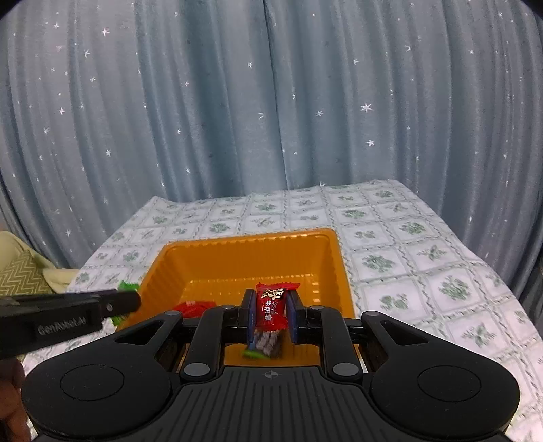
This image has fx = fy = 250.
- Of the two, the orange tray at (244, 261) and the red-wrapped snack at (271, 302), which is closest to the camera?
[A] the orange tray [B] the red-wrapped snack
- [B]
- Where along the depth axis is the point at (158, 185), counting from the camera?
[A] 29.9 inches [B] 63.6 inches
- [A]
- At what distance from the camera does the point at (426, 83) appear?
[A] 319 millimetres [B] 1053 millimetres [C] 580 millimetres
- [C]
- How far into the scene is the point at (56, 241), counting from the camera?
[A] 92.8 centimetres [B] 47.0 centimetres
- [A]
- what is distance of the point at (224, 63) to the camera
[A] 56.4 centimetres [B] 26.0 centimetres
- [A]
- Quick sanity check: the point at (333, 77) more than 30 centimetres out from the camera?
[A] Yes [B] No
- [A]
